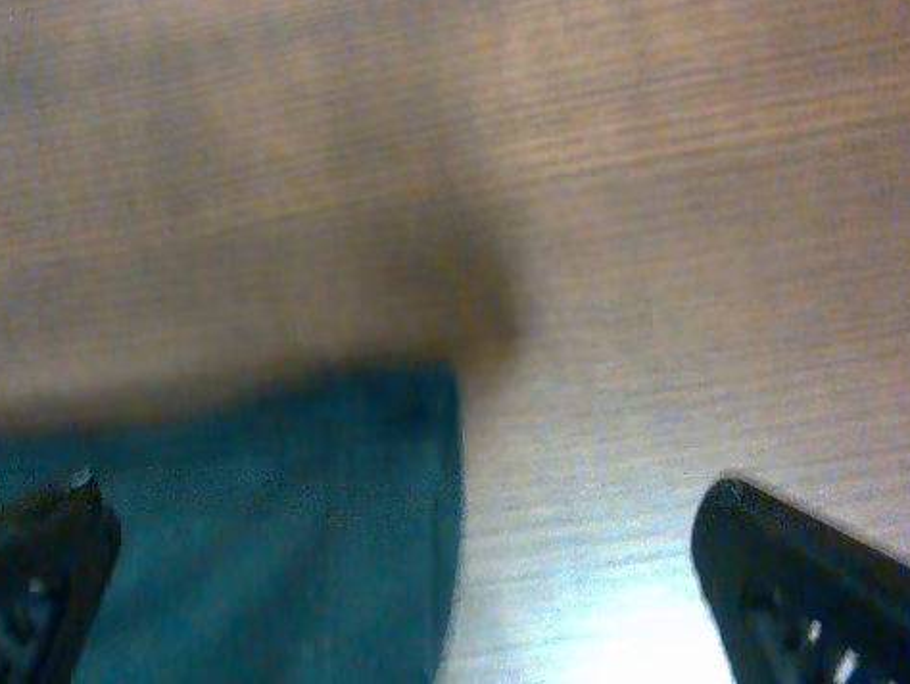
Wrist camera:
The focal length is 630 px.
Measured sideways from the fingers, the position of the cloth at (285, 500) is 0.026m left.
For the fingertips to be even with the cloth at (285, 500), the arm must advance 0.039m.
